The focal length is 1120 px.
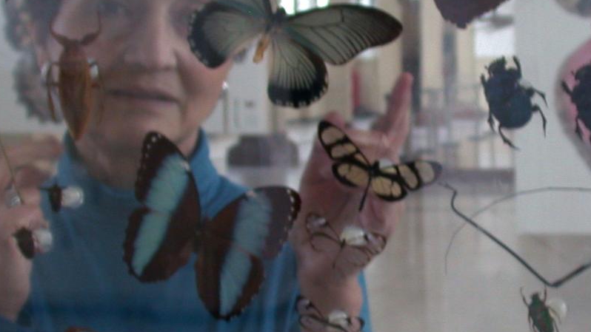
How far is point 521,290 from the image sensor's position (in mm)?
985

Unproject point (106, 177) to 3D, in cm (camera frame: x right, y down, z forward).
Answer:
(-18, 1, 113)

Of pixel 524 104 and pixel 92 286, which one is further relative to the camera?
pixel 92 286

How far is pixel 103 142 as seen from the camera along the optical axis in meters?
1.13

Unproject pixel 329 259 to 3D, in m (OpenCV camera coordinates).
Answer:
(0.03, 0.09, 1.04)

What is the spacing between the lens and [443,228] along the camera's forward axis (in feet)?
3.28

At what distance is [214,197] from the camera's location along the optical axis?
1.07 meters

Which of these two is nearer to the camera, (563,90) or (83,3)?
(563,90)

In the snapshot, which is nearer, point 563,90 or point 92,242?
point 563,90

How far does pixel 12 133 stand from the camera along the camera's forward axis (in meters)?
1.17

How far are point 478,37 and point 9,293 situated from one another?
554 mm

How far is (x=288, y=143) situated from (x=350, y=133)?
64 mm

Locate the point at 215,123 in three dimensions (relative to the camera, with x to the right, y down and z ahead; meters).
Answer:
(-0.07, -0.04, 1.08)

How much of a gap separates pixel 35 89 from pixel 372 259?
393 mm

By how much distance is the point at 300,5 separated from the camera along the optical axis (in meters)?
1.03

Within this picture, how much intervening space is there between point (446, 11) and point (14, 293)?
537mm

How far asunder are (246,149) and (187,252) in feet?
0.38

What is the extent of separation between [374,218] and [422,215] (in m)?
0.05

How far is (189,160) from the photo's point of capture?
1.08 m

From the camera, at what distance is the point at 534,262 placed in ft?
3.22

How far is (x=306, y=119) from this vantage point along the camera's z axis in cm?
104
